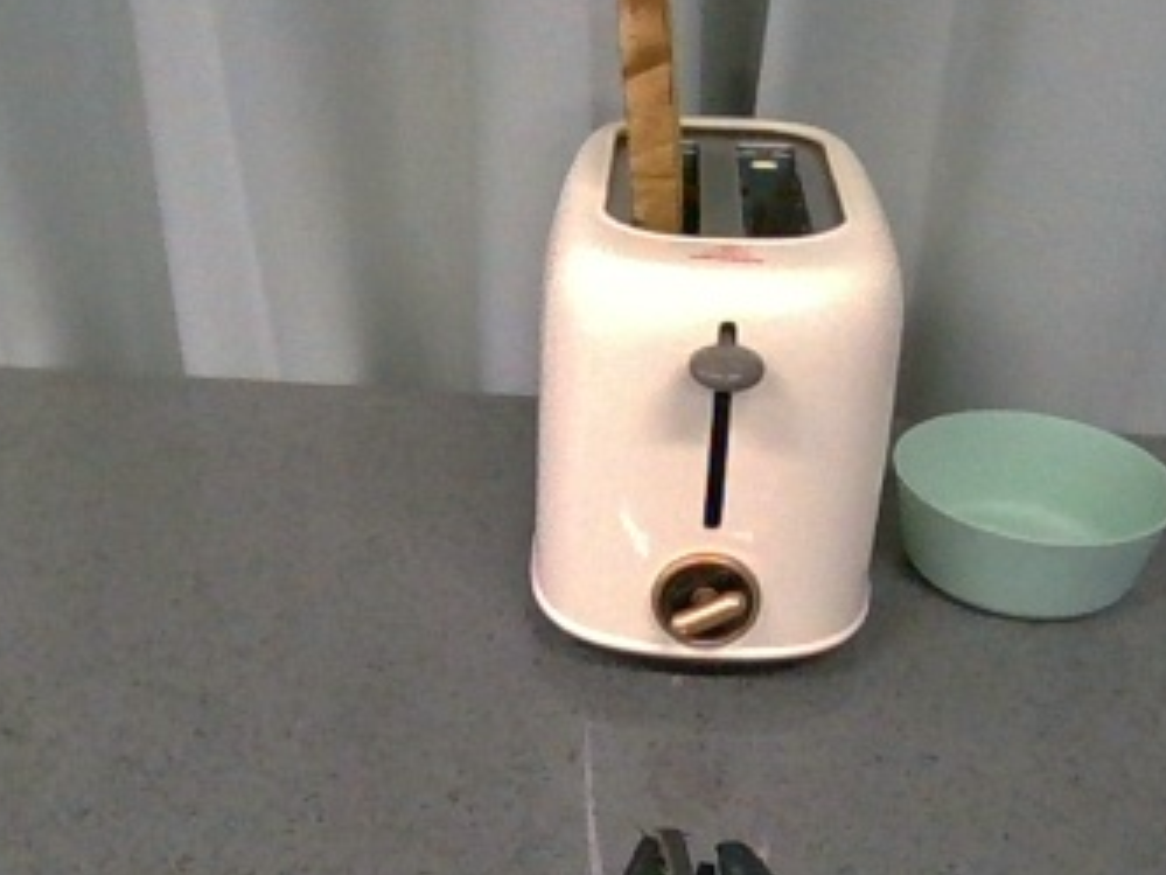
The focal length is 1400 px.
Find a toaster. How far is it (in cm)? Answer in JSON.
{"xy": [719, 355], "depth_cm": 44.7}
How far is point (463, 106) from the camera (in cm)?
69.8
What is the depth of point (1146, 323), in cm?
71.3
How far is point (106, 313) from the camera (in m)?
0.793
